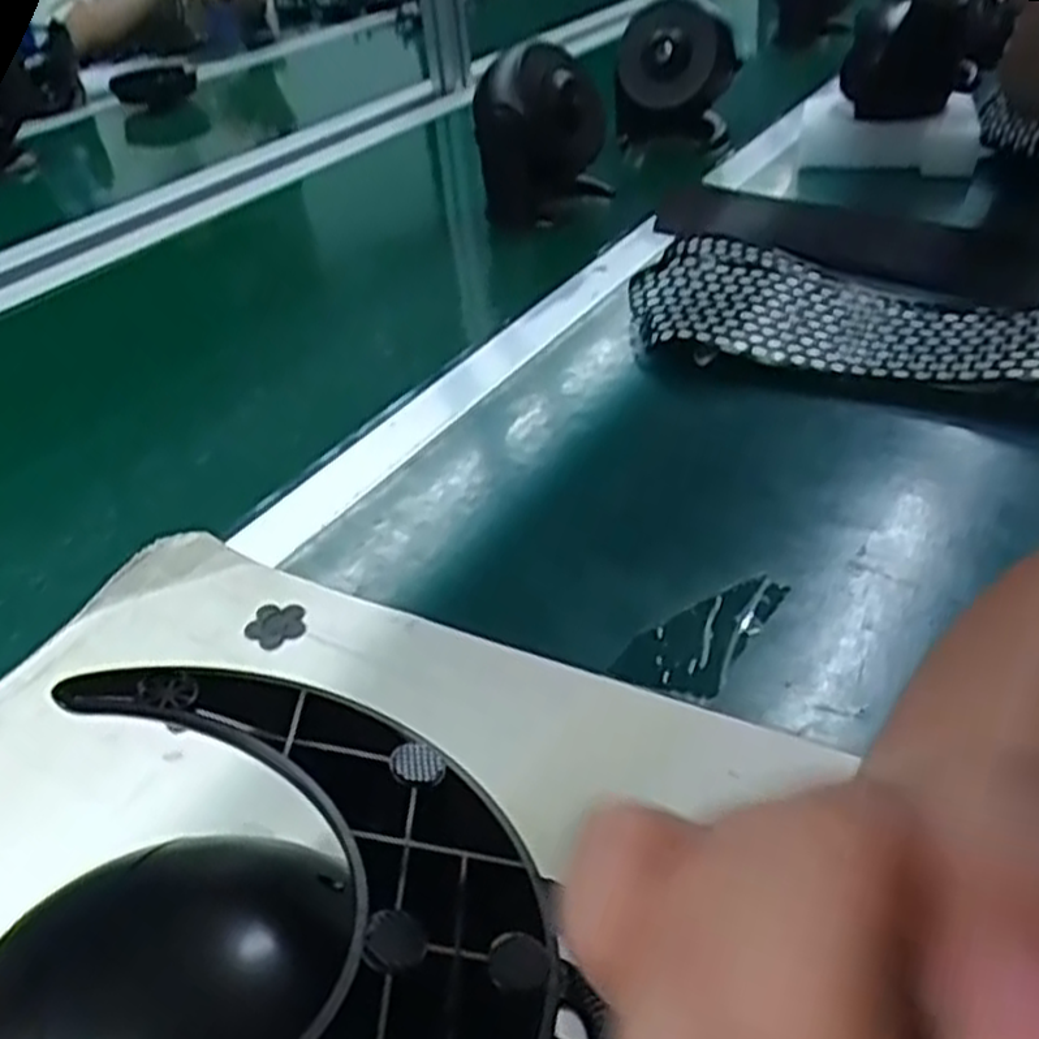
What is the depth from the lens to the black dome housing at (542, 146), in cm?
87.5
